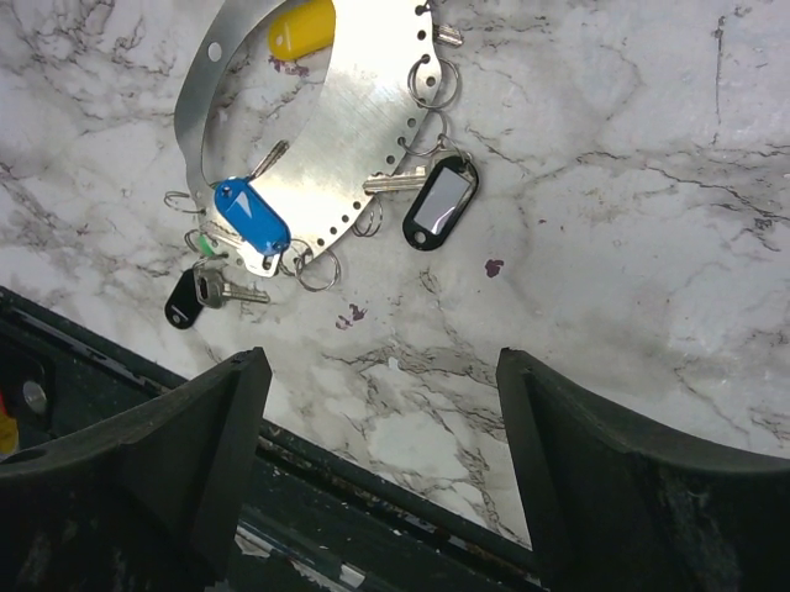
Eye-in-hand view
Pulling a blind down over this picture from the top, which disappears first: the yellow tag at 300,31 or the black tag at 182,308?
the yellow tag

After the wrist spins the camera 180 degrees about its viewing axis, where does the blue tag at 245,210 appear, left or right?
right

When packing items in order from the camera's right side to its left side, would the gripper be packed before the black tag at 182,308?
yes

